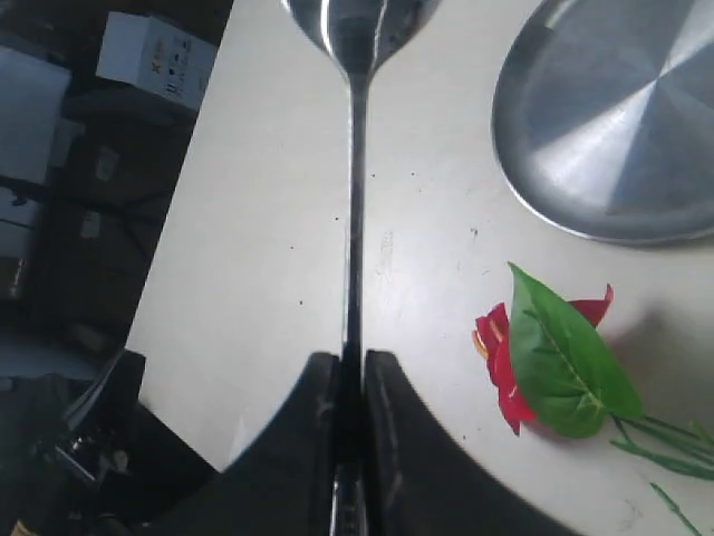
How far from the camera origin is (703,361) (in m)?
0.346

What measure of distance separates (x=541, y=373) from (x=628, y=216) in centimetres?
14.0

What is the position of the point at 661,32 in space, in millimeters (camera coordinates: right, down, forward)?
(227, -157, 412)

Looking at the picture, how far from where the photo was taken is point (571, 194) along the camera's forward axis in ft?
1.420

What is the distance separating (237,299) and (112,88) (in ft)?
5.764

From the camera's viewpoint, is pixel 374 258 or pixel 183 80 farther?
pixel 183 80

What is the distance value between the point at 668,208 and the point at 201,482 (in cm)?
57.3

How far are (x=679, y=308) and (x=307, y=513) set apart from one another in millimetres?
370

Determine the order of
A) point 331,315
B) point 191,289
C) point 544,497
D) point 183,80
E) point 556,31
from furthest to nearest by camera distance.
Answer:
point 183,80 → point 191,289 → point 331,315 → point 556,31 → point 544,497

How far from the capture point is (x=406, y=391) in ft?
0.318

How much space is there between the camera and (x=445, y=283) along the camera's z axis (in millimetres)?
499

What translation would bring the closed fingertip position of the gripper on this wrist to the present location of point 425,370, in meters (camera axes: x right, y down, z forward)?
(0.063, 0.080, 0.370)

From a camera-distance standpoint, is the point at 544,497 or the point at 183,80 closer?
the point at 544,497

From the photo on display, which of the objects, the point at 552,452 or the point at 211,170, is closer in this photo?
the point at 552,452

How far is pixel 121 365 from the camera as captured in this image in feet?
1.614

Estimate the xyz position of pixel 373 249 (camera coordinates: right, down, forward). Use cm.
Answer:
(1.8, 0.5, 57.5)

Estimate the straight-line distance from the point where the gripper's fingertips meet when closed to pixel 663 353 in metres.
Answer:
0.317

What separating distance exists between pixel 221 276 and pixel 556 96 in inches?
19.71

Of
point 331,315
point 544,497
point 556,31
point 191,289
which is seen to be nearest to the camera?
point 544,497

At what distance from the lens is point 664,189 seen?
0.385 metres

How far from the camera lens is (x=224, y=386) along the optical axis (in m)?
0.699

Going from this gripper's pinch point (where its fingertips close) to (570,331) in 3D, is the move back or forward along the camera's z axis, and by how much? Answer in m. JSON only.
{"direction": "forward", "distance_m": 0.197}

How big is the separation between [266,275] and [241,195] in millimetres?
152

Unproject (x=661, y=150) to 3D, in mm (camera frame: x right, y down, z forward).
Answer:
(216, -67, 394)

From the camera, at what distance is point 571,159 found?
44.1 cm

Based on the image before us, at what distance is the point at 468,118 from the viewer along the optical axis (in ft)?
1.742

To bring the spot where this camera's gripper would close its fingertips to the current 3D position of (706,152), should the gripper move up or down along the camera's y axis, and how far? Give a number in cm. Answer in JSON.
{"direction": "up", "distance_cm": 9.4}
